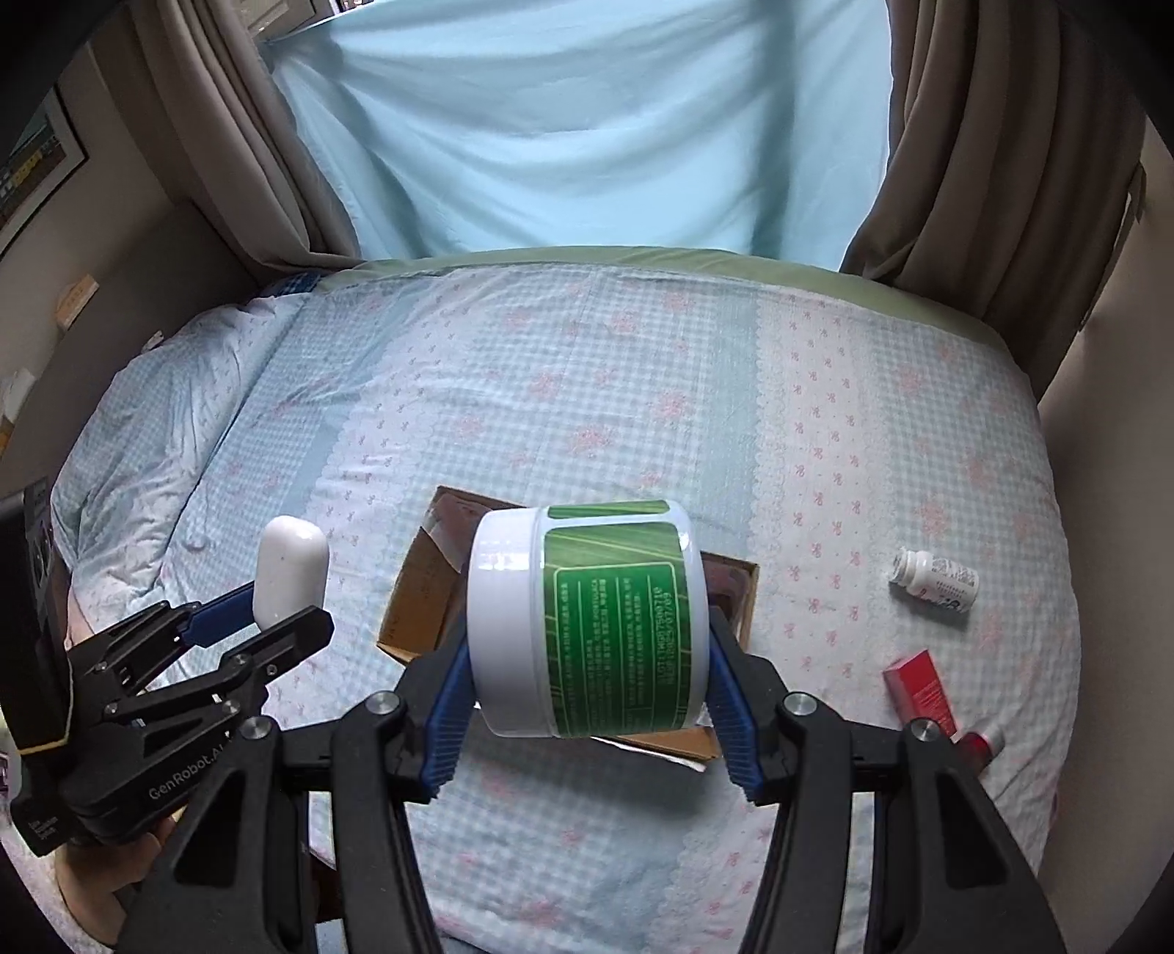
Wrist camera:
Prompt: Do you know how wide the green label near [613, 581] is? I need it in cm. Answer in JSON.
Response: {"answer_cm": 3.2}

Prompt: The white pill bottle near [588, 607] and the small white jar near [939, 581]: which one is nearer to the camera? Answer in JSON.
Response: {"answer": "white pill bottle"}

Prompt: Please work out how wide the white pill bottle near [588, 607] is. I need it in cm. Answer in JSON.
Response: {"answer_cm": 5.4}

Prompt: For this image, determine the depth of the box near [425, 591]. I need it in cm. Answer in JSON.
Response: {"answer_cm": 43.6}

Prompt: From this vantage point, how far off is the green label near [613, 581]? I need it in cm. Answer in JSON.
Response: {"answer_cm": 9.9}

